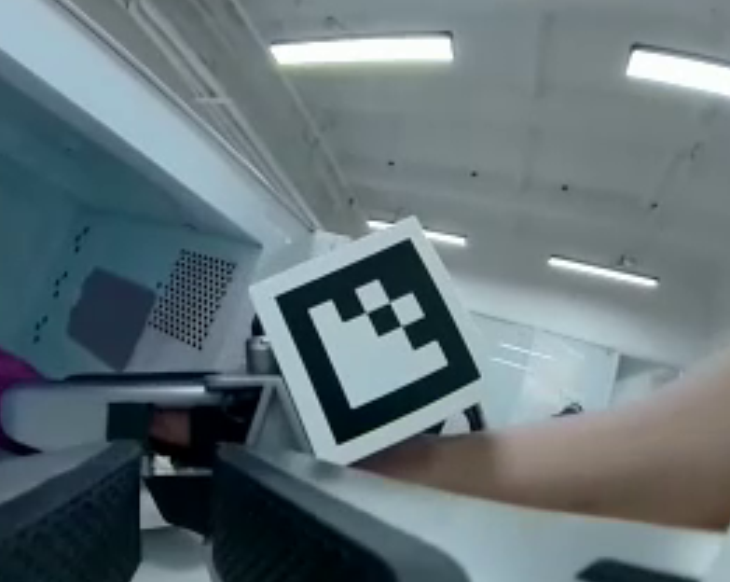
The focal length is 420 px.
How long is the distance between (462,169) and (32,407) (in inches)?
212.23

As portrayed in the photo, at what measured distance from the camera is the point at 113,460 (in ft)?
0.28

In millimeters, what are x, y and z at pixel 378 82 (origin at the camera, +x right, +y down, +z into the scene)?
(236, -1996, 3994)

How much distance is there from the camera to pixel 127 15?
8.543 ft

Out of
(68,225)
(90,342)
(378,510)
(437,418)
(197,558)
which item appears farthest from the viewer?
(68,225)

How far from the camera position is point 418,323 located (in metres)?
0.14

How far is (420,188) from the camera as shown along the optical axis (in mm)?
5868

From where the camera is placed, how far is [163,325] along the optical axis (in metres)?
0.28

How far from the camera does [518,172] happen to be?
491.2 centimetres

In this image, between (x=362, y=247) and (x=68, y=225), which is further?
(x=68, y=225)

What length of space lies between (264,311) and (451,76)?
163.33 inches

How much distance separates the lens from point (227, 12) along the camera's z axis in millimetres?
2983

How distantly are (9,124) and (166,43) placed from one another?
129.62 inches

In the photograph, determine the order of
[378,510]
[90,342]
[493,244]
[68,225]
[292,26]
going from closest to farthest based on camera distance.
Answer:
[378,510], [90,342], [68,225], [292,26], [493,244]

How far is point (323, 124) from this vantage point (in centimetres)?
485.6

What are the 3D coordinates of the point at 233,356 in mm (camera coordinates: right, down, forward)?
(-83, 45, 270)

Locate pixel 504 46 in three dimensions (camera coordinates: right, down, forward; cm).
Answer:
(123.2, -187.2, 325.9)

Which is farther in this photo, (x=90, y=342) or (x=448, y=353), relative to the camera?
(x=90, y=342)

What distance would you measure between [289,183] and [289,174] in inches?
4.18

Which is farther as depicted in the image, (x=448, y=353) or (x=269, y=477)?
(x=448, y=353)

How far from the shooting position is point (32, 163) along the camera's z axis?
286 millimetres

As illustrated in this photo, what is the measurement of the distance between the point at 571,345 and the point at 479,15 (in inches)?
159.19

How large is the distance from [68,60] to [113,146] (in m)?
0.05
